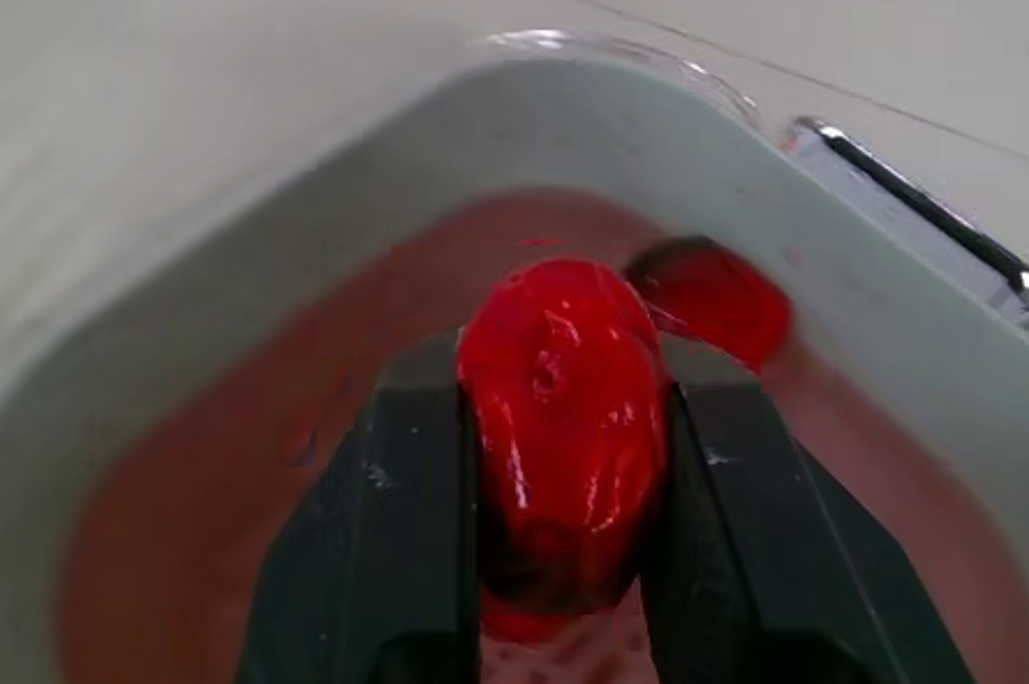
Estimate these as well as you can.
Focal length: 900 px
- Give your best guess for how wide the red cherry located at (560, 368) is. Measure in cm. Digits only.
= 1.5
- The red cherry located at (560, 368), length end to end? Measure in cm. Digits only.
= 3.1
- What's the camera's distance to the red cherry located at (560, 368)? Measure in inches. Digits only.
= 3.0
